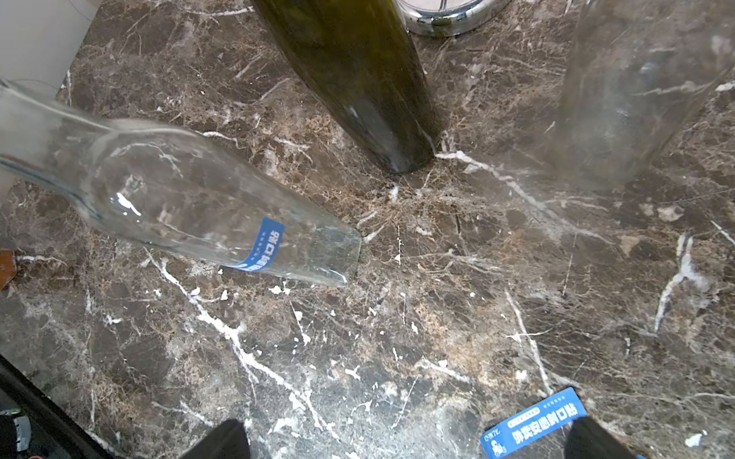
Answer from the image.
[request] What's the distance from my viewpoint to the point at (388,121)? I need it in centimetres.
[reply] approximately 24.7cm
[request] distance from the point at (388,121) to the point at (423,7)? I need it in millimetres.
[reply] approximately 168mm
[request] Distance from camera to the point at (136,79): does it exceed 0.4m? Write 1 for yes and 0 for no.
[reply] 1
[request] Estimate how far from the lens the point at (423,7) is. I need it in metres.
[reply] approximately 0.343m
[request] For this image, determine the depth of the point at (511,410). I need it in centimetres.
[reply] approximately 24.9cm
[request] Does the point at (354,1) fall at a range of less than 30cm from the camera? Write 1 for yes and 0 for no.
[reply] 1
